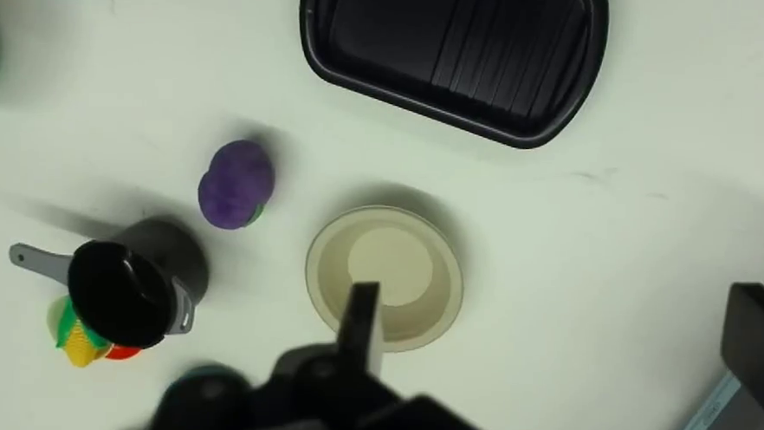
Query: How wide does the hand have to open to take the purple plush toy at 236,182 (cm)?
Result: About 6.0 centimeters
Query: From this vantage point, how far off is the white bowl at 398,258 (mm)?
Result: About 644 millimeters
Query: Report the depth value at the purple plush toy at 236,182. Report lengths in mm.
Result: About 570 millimeters
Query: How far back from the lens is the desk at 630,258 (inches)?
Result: About 24.1 inches
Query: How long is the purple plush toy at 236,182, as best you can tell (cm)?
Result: About 8.8 centimeters
